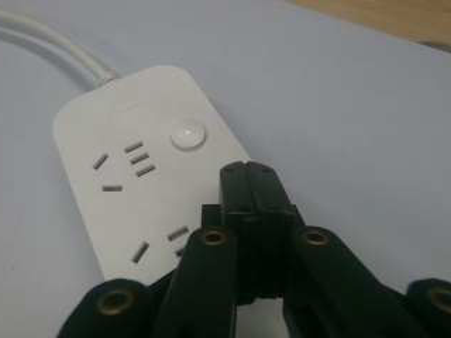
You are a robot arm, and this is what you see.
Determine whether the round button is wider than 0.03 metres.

No

